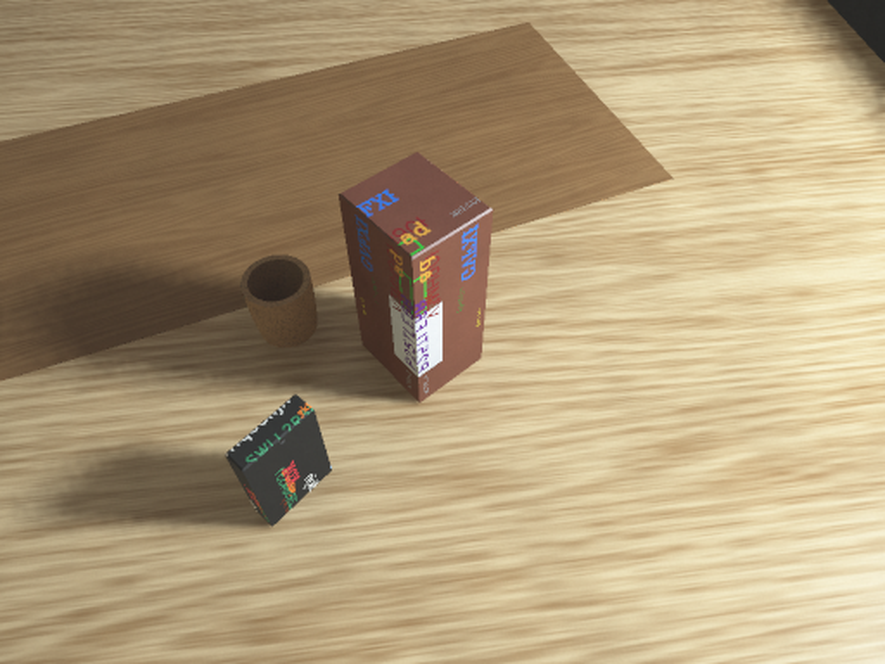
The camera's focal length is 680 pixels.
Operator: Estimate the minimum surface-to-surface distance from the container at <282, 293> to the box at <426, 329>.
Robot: ~0.026 metres
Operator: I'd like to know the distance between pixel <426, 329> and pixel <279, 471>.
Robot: ~0.085 metres
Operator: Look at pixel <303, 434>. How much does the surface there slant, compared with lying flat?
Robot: ~90 deg
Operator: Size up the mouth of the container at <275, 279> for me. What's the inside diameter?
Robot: ~0.028 metres
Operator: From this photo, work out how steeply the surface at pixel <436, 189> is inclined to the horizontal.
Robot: ~0 deg
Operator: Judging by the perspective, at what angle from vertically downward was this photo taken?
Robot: ~37 deg
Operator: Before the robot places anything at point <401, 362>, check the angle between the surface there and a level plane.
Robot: ~90 deg
